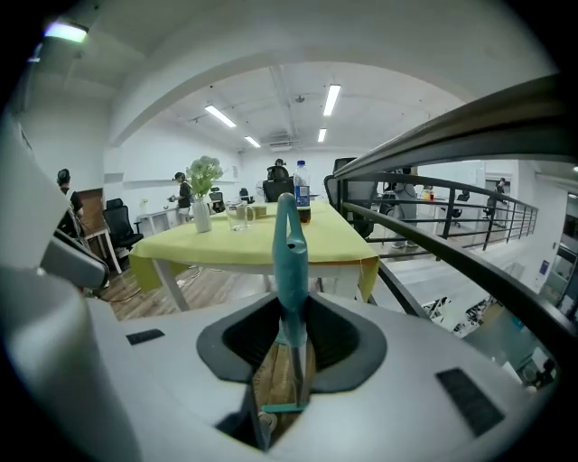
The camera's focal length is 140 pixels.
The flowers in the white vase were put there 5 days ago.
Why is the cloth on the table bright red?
The cloth isn't red; it's yellow-green.
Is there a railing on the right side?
Yes, a dark one.
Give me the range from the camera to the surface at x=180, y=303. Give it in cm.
47.7 cm
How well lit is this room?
It is brightly lit, with white light strips on the ceiling.
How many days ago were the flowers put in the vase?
They were put there 5 days ago.
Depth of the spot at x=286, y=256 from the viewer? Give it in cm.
8.4 cm
